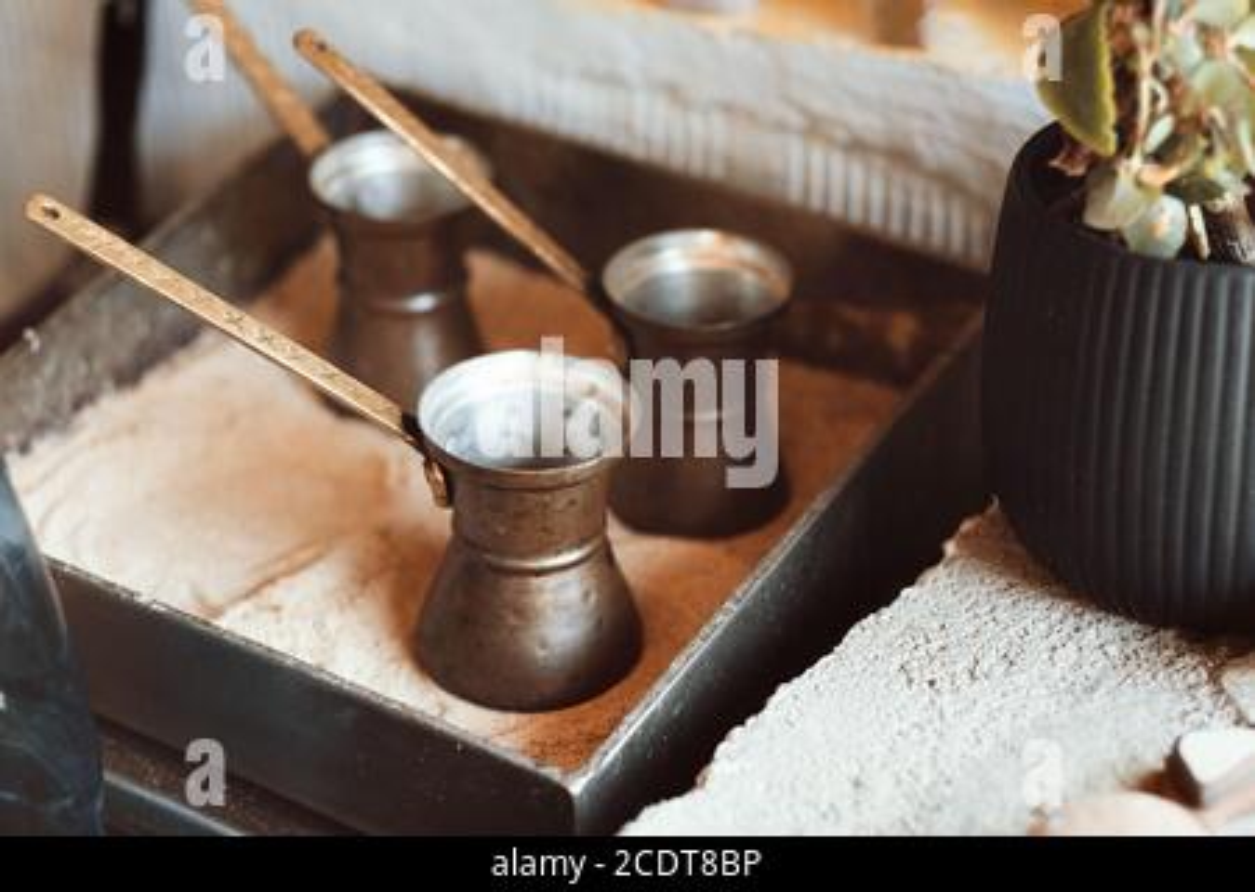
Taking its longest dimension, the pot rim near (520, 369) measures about 0.067 metres.
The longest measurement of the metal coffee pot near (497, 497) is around 0.235 metres.
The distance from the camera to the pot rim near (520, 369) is 1.096 metres.
